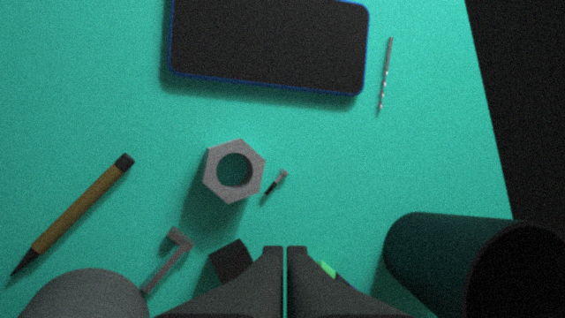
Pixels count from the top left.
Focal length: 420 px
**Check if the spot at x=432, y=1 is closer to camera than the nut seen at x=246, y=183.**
no

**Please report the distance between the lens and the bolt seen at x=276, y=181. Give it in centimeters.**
30.6 cm

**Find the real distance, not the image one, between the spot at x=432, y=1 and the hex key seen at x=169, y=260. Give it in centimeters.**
28.1 cm

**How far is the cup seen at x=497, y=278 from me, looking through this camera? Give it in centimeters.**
30.6 cm

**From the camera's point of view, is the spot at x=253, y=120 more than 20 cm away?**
yes

